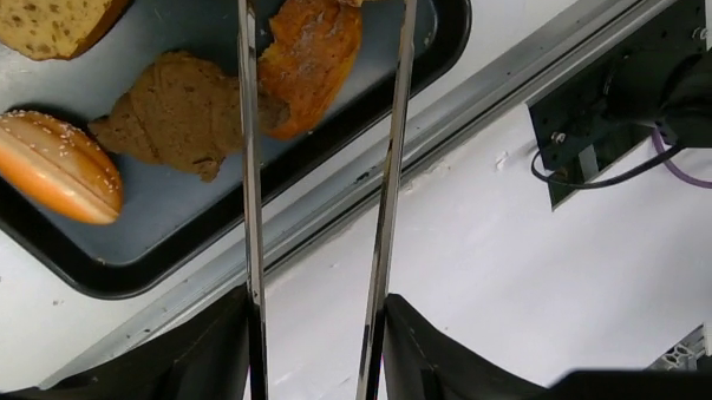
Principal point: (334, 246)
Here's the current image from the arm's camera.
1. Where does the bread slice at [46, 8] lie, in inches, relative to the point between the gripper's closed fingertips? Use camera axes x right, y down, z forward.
(-5.5, -5.4, 3.3)
